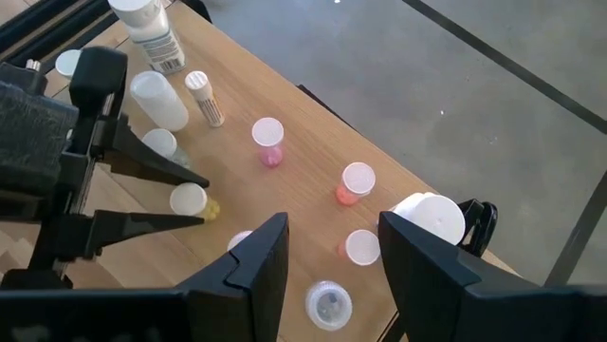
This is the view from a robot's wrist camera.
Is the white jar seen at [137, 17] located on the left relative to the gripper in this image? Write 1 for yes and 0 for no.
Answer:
1
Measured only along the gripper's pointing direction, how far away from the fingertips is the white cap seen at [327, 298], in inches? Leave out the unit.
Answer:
3.1
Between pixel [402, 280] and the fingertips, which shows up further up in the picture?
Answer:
the fingertips
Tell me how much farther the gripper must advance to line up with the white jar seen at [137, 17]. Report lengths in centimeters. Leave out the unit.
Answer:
20.0
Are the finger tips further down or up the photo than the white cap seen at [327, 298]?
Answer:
up
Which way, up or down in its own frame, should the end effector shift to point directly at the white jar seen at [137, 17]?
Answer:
up
